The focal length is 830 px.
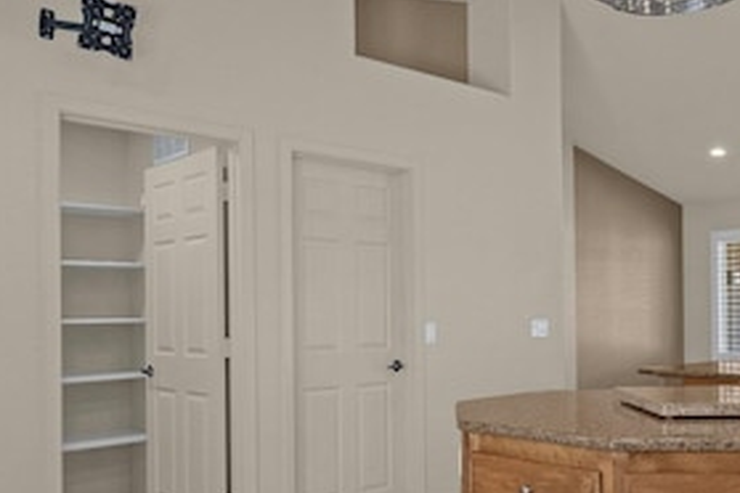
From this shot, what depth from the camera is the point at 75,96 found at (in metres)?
3.57

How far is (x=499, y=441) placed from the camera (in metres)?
2.11

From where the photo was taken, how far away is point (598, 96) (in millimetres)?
6681

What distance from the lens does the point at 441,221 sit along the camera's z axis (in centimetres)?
475

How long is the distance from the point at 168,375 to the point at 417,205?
1.63 meters

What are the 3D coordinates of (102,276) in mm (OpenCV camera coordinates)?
(-1588, 197, 5115)

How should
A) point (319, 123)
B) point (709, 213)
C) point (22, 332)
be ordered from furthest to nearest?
point (709, 213) > point (319, 123) > point (22, 332)

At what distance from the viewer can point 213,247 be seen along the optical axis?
4.10 m

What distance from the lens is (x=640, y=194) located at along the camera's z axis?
8.51 meters

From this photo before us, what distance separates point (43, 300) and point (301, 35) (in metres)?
1.79

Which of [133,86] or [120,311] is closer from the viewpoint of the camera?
[133,86]

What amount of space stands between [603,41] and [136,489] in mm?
4295

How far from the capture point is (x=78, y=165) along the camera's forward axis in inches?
199

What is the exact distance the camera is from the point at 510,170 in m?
5.09

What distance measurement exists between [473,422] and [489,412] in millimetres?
125

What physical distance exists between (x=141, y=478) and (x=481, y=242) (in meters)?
2.50

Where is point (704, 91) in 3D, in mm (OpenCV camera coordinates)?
(2585, -1186, 6351)

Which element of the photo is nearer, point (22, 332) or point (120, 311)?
point (22, 332)

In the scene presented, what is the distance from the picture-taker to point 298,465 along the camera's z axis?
426cm

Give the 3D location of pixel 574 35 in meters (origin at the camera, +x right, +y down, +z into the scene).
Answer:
(1.43, -1.45, 5.82)

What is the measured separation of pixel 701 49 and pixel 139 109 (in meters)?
3.97

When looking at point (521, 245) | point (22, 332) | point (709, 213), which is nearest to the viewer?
point (22, 332)

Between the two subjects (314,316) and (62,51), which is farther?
(314,316)
